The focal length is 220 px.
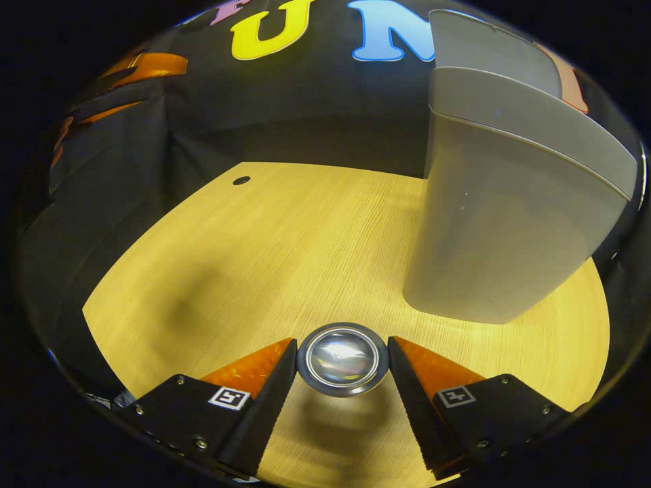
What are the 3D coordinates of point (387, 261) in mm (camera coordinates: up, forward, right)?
(-30, 324, 96)

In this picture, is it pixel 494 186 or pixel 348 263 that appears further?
pixel 348 263

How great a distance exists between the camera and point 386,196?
44.9cm

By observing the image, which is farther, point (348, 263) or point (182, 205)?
point (182, 205)

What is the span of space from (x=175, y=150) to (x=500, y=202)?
35.99 inches

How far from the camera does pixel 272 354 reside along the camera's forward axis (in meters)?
0.12

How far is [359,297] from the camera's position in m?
0.28

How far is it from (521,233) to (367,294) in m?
0.21

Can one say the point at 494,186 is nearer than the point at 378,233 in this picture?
Yes

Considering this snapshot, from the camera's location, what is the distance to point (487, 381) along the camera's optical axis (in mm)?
55

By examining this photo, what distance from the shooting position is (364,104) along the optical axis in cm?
39.8

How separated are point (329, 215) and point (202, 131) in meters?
0.59

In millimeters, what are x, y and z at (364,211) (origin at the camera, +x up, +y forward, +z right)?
(74, 421, 77)

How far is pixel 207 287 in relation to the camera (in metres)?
0.32

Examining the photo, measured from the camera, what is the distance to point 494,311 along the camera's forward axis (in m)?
0.20

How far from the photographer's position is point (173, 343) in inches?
9.62

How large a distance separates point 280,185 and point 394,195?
285 mm

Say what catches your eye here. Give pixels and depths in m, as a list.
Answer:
- grey bin [503, 224]: 0.121 m
- can [342, 358]: 0.111 m
